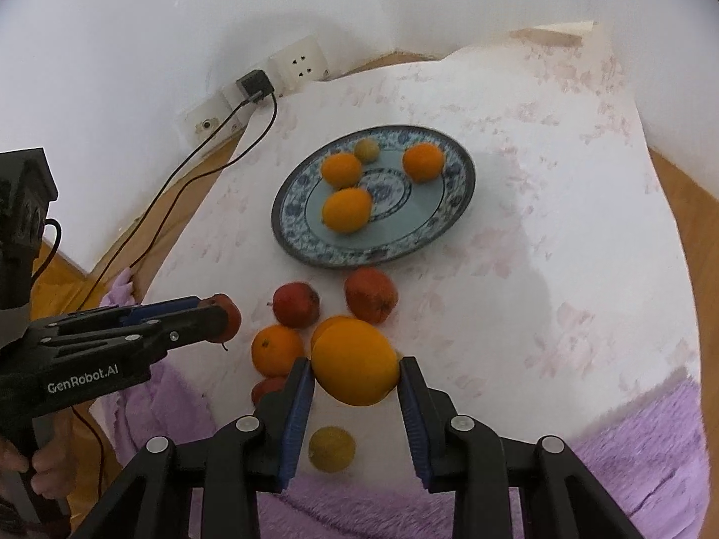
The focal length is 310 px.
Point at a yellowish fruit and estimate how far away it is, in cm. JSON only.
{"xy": [355, 362], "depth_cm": 10.7}
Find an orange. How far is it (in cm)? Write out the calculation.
Position in the image: (277, 347)
Edges: (274, 325), (280, 376)
Apparent span = √((280 − 274)² + (376 − 325)²) = 51 px
Real span ≈ 3.2 cm
Depth = focal length × real span / apparent span = 310 × 3.2 / 51 = 19.5 cm
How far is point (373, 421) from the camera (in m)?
0.165
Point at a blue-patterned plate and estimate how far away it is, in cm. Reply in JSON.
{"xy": [410, 214], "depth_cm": 23.0}
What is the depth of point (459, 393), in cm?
15.8
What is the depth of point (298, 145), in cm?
35.2
